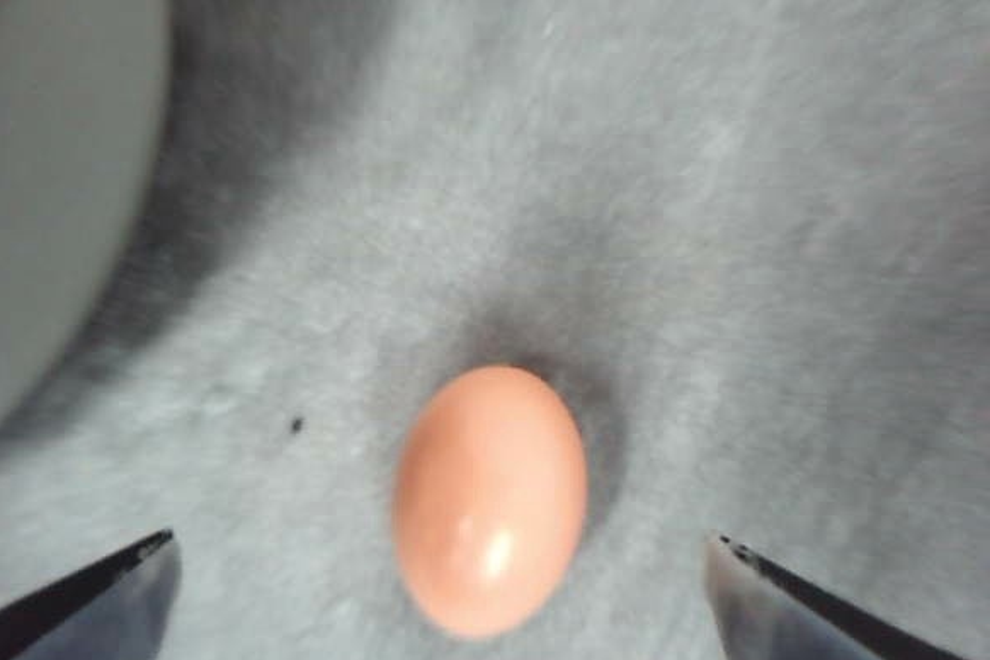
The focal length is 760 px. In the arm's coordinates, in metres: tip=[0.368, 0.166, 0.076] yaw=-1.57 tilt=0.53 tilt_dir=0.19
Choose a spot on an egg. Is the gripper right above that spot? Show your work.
Egg: pixel (489, 499)
Spot straight below the gripper: (469, 547)
Gap right in the image ≈ 0.003 m
Gap up in the image ≈ 0.010 m
Image right, in the arm's axes = (cos(yaw), sin(yaw)) = (cos(-1.57), sin(-1.57)) = (0.001, -1.000)
Image up, in the arm's axes = (-sin(yaw), cos(yaw)) = (1.000, 0.001)
Move = gap right × image right + gap up × image up = 0.003 × (0.001, -1.000) + 0.010 × (1.000, 0.001) = (0.010, -0.003) m
New position = tip + move = (0.368, 0.166) + (0.010, -0.003) = (0.378, 0.163) m
Length of the move = √(0.010² + (-0.003)²) = 0.010 m
Lined up (within 0.02 m)? 0.010 < 0.02, so yes
